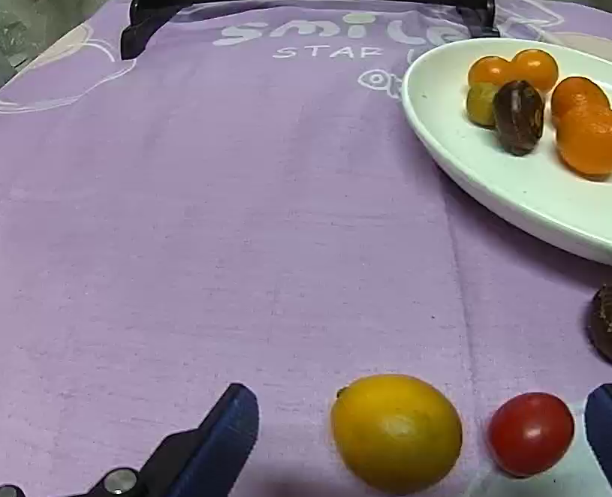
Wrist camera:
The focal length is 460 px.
Operator: The purple cloth at (194, 236) or pixel (408, 340): which one is nearer the camera?
A: the purple cloth at (194, 236)
B: pixel (408, 340)
Robot: B
Operator: Pixel (76, 327) or pixel (532, 402): which one is nearer the camera?
A: pixel (532, 402)
B: pixel (76, 327)
Robot: A
Operator: Pixel (351, 496) or pixel (212, 254): which one is nearer the camera?
A: pixel (212, 254)
B: pixel (351, 496)
Robot: B
